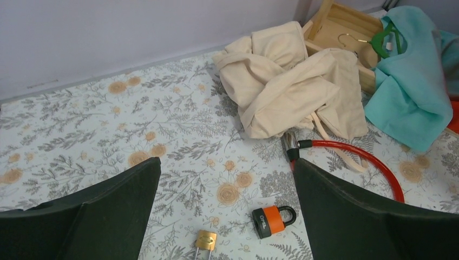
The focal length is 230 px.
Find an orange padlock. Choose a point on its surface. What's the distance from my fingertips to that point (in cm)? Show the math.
Where the fingertips would meet: pixel (227, 161), depth ≈ 14.9 cm
Orange padlock: pixel (272, 221), depth ≈ 37.6 cm
Forward = object depth − fingertip depth = 37.6 − 14.9 = 22.7 cm
Right of the fingertips ≈ 7.0 cm
Down from the fingertips ≈ 12.5 cm
Straight-line distance = √(forward² + right² + down²) = √(22.7² + 7.0² + 12.5²) = 26.8 cm
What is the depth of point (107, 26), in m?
0.48
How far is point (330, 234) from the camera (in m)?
0.10
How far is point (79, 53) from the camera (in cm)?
49.9
